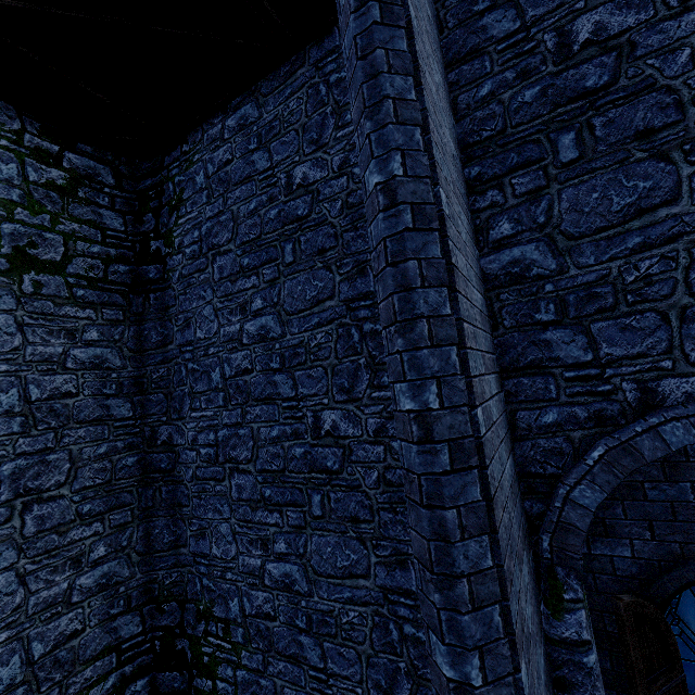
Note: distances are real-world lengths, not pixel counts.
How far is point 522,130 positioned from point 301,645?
6.74 metres

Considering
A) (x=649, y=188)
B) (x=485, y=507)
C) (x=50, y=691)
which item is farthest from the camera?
(x=50, y=691)

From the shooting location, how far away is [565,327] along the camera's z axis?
10.9 ft

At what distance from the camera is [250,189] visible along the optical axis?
18.1 ft

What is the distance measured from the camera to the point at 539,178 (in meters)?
3.48

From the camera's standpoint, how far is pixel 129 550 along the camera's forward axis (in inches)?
230

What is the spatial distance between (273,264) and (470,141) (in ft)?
9.87

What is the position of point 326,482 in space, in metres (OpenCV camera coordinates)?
(-0.28, 1.77, 4.56)

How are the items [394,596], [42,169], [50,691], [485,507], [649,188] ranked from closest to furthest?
[485,507]
[649,188]
[394,596]
[50,691]
[42,169]

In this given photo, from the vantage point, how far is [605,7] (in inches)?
129

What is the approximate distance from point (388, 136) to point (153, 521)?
6.88 m

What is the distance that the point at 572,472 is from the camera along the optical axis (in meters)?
3.17

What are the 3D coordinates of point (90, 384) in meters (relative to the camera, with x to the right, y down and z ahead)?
(-4.29, 0.63, 5.81)

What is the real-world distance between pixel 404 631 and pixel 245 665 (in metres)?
2.82

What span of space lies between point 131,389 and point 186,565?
10.4ft

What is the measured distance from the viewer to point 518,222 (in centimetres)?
355

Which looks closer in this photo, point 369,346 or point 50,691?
point 369,346

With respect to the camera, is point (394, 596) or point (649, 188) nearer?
point (649, 188)

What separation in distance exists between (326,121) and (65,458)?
6347mm

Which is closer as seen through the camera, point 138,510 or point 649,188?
point 649,188

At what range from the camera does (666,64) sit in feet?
9.94

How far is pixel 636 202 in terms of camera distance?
3.09 meters

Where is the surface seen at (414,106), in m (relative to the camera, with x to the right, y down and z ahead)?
(0.45, -1.63, 2.36)
